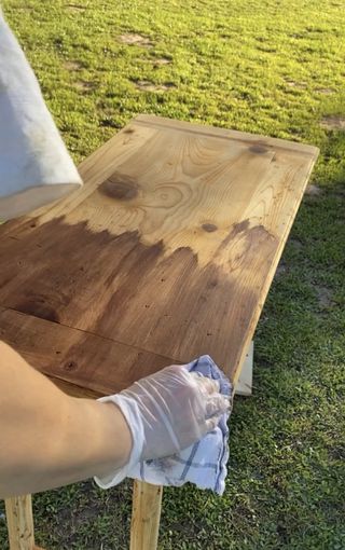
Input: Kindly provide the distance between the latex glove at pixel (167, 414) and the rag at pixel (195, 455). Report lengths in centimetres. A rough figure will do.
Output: 6 cm
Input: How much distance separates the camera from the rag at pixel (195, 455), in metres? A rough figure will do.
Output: 1.12 m
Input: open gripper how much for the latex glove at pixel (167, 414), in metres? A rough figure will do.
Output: 0.10 m
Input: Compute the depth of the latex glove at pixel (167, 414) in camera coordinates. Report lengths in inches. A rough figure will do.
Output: 44 in
